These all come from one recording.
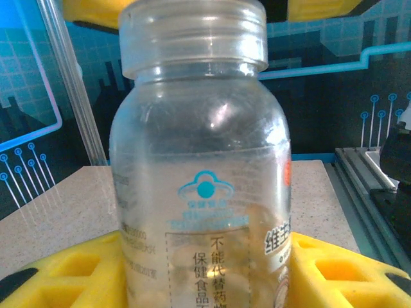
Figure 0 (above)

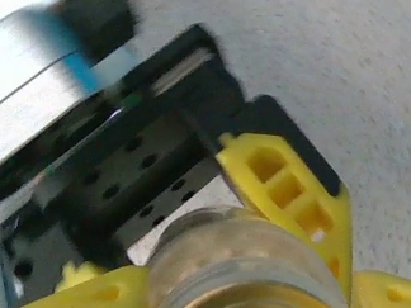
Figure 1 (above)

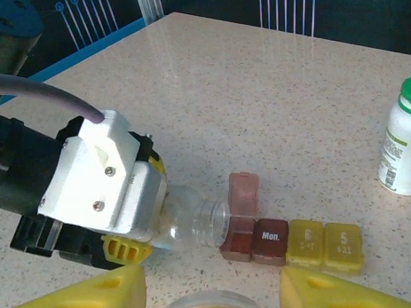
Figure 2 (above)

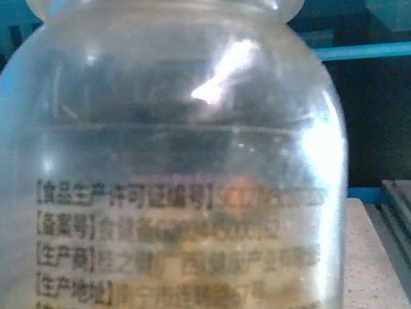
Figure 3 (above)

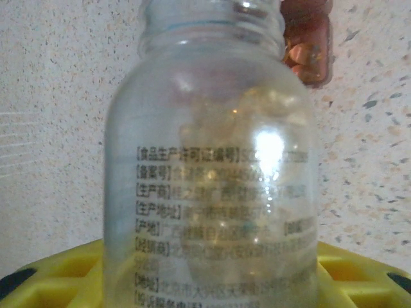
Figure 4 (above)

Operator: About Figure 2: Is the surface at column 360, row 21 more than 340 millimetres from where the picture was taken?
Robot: yes
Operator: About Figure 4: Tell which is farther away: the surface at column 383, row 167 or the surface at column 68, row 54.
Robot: the surface at column 68, row 54
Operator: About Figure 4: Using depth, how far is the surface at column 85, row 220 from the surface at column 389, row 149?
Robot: 263 millimetres
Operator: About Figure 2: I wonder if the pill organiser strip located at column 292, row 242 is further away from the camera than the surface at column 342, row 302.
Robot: yes
